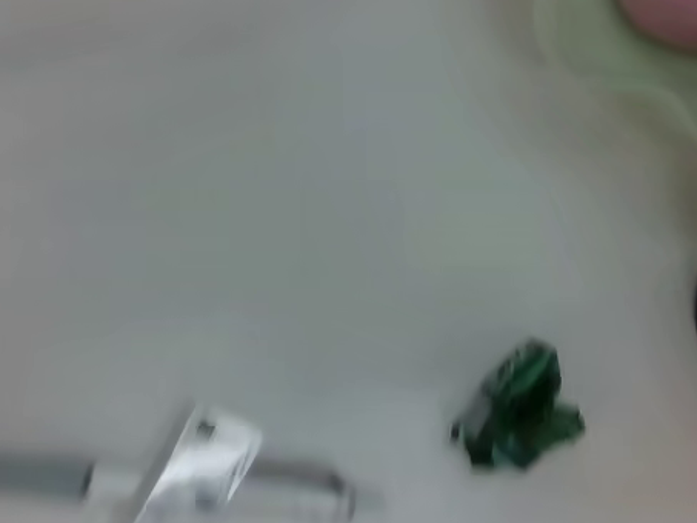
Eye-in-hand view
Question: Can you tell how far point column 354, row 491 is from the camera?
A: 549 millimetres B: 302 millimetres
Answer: B

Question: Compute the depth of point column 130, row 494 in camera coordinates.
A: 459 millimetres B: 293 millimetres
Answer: B

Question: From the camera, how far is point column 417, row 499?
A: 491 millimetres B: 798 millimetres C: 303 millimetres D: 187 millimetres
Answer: C

